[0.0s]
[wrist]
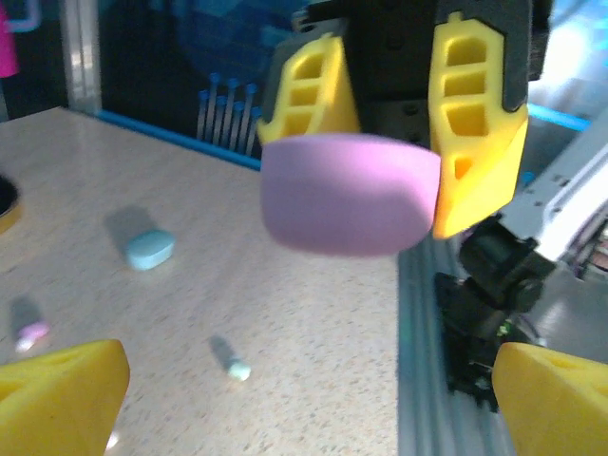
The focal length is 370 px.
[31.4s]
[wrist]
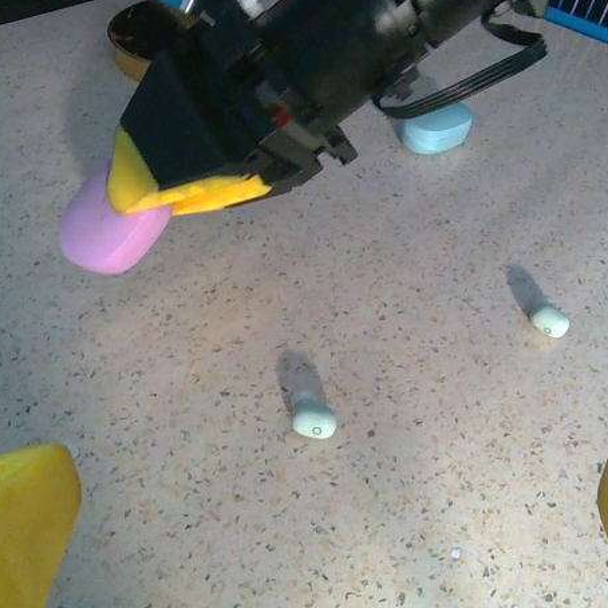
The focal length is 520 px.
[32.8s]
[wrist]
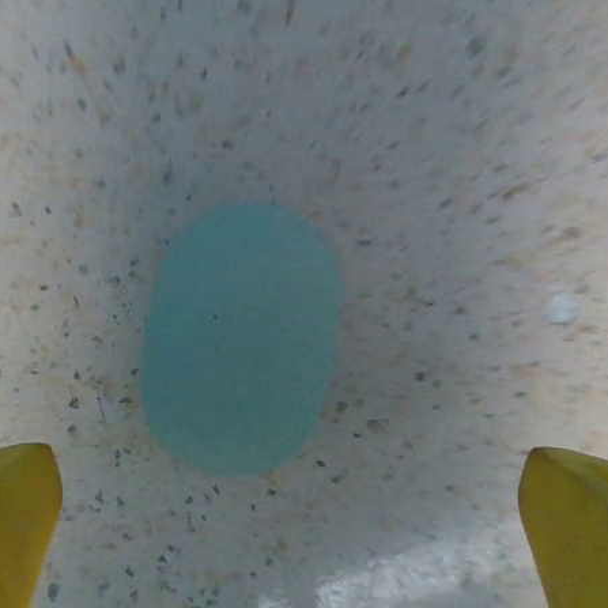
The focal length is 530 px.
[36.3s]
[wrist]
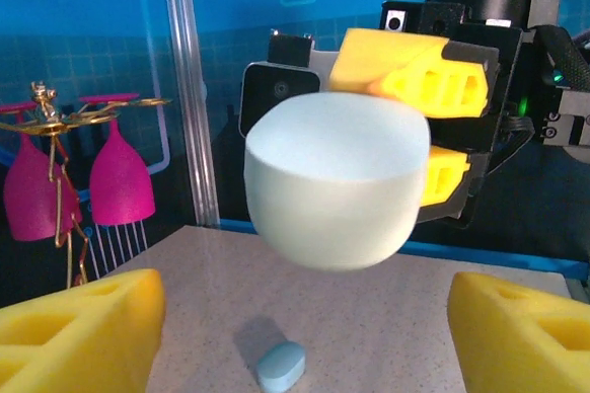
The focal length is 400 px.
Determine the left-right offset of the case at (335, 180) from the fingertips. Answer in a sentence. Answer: To be in line with the case at (335, 180), the fingertips should slide 0.6cm right.
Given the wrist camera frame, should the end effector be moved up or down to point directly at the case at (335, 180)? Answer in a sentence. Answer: Aiming the end effector at the case at (335, 180) requires, in the camera image, a move up.
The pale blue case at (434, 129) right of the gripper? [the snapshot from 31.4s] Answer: Yes.
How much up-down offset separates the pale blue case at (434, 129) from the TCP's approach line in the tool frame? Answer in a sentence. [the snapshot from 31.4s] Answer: Looking through the wrist camera, the vertical separation between the gripper's forward line and the pale blue case at (434, 129) is 0.1cm up.
